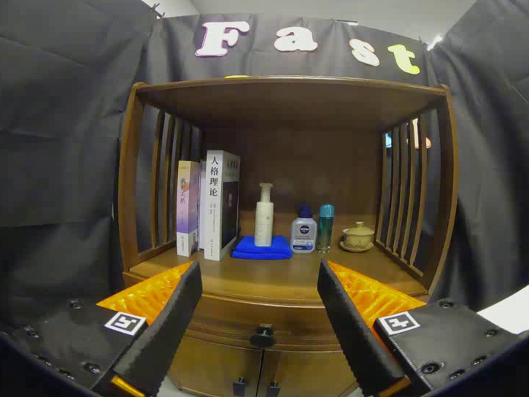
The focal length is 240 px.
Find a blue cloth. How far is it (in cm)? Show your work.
Position in the image: (247, 250)
Opposite edges: (235, 247), (290, 247)
Apparent span = 290 - 235 = 55 px
Physical span: about 12.7 cm
Depth = focal length * physical span / apparent span = 240 * 12.7 / 55 = 55.4 cm
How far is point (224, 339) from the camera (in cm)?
30.7
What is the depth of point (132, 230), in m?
0.38
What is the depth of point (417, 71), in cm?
120.0
